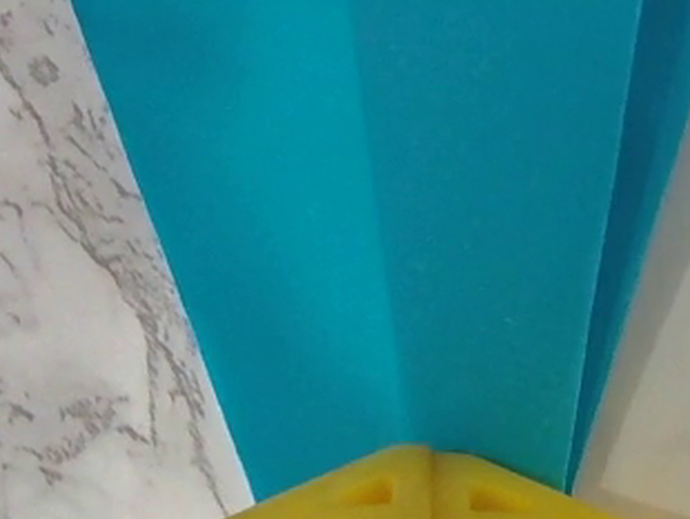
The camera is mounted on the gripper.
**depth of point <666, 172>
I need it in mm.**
approximately 83mm

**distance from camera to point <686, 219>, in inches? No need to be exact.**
approximately 3in

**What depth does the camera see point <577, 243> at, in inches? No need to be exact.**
approximately 3in

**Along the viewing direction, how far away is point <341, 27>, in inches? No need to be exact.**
approximately 4in

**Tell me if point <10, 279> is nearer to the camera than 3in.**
no

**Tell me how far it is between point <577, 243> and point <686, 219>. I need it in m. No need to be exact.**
approximately 0.01m

